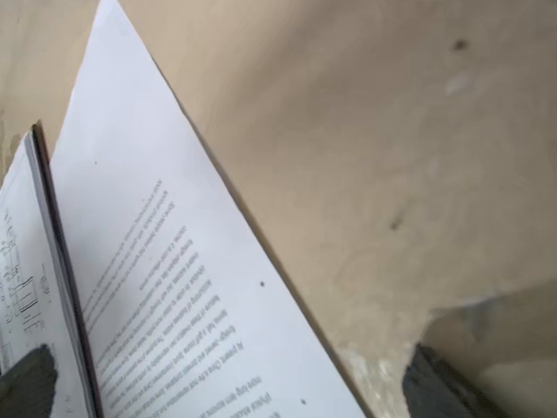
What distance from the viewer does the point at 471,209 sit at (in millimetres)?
95

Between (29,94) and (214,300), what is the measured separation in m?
0.24

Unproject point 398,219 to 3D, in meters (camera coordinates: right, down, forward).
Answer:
(0.032, 0.002, 0.106)

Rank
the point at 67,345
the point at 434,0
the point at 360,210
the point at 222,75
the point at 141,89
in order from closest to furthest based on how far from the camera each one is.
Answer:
the point at 434,0 < the point at 360,210 < the point at 222,75 < the point at 141,89 < the point at 67,345

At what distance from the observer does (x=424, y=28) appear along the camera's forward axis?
3.69 inches

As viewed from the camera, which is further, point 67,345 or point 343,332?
point 67,345

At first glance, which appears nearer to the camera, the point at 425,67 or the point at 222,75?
the point at 425,67

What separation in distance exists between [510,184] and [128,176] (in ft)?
0.54

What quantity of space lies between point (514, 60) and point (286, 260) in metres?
0.08

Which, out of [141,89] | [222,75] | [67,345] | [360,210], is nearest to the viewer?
[360,210]

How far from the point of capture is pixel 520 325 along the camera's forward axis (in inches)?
3.66

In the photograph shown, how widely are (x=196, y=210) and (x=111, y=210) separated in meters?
0.08

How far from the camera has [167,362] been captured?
185 millimetres

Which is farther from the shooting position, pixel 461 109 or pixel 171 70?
pixel 171 70

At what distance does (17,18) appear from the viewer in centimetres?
27.3

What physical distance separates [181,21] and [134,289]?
132 millimetres

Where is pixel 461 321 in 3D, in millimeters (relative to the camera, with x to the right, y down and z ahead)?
(44, 25, 101)

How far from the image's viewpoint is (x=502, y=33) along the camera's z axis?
0.279ft

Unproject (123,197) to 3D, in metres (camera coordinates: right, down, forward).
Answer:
(-0.086, -0.006, 0.193)

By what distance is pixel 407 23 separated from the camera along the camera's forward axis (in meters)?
0.10

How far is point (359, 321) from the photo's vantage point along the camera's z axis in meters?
0.12

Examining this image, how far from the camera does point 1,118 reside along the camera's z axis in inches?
12.66

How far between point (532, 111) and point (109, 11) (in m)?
0.19
